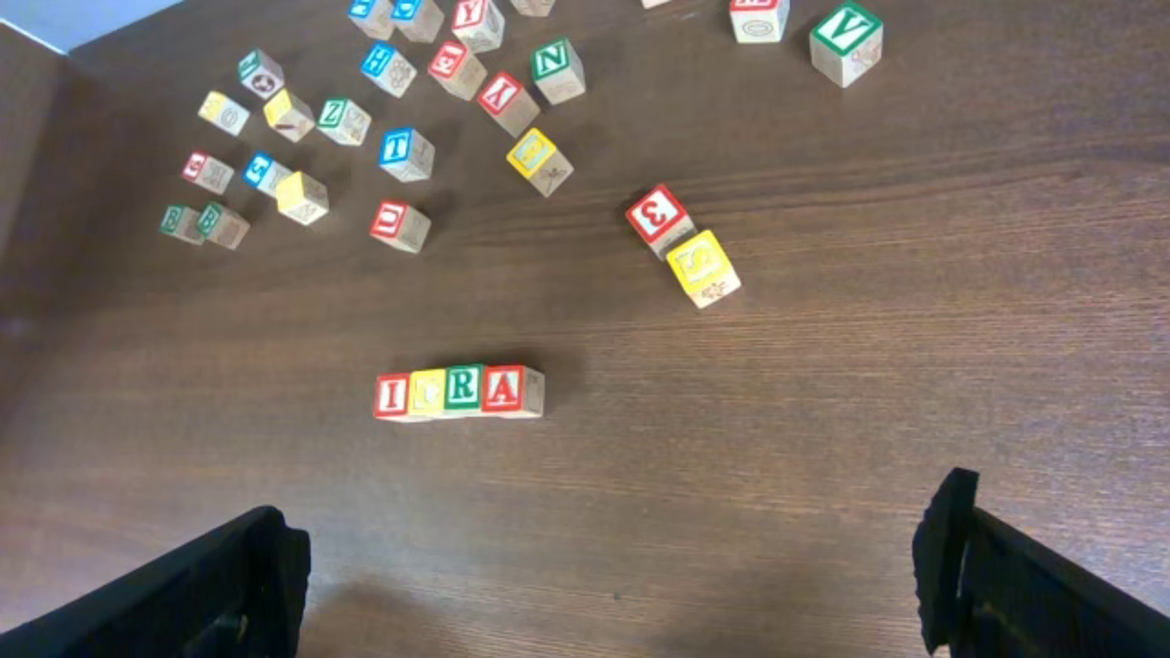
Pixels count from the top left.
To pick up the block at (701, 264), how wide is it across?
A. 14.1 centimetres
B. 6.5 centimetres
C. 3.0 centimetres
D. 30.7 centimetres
C

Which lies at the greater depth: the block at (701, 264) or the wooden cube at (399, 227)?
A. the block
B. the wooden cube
B

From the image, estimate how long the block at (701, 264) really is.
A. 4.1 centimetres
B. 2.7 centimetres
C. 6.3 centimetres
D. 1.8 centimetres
A

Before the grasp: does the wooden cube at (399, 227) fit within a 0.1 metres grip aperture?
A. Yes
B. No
A

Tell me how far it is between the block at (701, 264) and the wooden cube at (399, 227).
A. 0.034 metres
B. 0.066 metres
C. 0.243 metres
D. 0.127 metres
C

